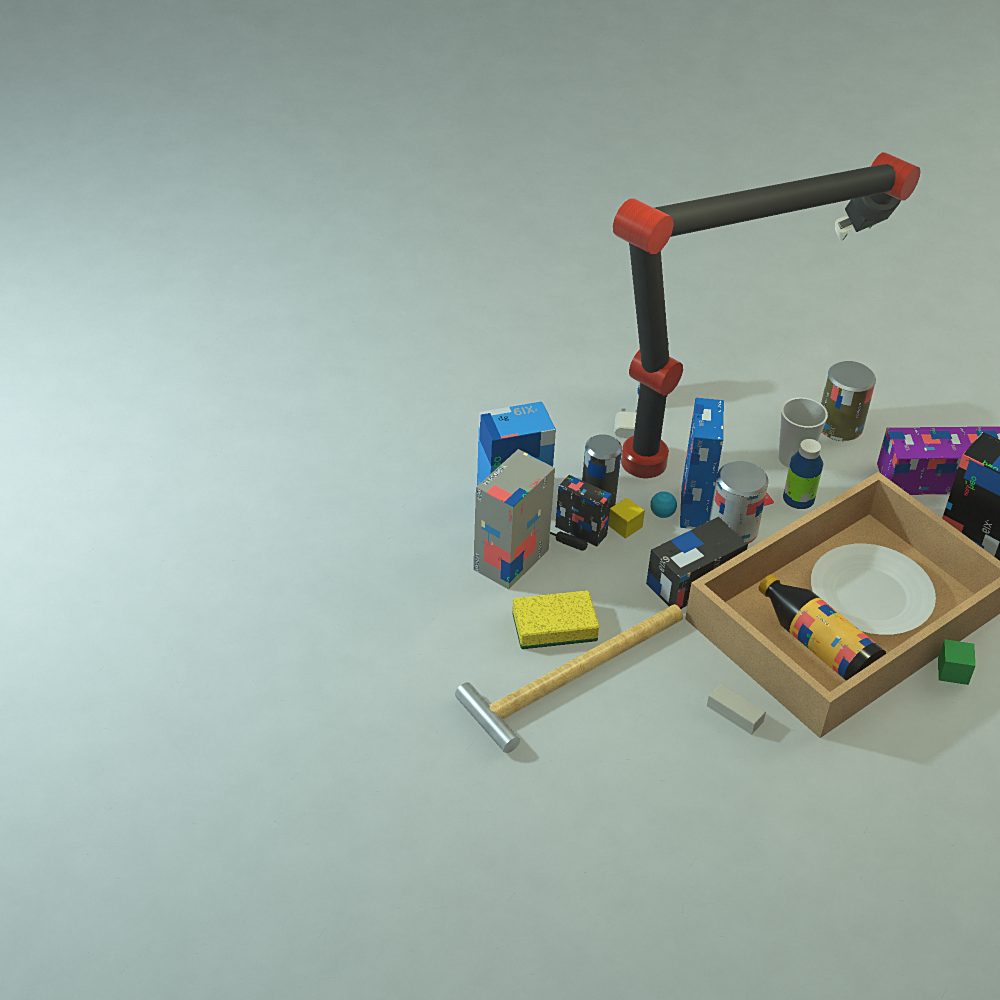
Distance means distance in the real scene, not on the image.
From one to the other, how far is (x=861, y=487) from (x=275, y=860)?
1007 mm

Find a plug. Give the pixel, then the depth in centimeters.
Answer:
(625,424), 247.0 centimeters

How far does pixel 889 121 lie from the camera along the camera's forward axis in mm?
3211

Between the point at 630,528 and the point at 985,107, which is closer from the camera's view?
the point at 630,528

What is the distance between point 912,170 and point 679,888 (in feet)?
3.693

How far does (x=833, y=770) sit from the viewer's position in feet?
6.657

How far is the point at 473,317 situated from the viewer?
2.692 metres

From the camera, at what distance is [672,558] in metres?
2.193

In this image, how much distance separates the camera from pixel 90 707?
6.765 ft

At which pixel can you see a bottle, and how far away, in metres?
(821, 628), 2.123 metres

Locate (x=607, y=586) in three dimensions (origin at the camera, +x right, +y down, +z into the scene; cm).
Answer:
(15.4, 12.4, 224.9)

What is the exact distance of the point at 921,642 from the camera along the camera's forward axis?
6.891 feet

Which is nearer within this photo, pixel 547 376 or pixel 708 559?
pixel 708 559

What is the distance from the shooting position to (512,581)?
7.336ft

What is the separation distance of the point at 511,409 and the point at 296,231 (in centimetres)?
78.0

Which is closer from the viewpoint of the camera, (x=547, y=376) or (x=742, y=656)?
(x=742, y=656)

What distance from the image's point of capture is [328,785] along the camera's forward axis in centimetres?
198.6

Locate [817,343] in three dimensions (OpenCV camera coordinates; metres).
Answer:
(0.540, -0.266, 2.673)

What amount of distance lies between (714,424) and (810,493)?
22.4cm
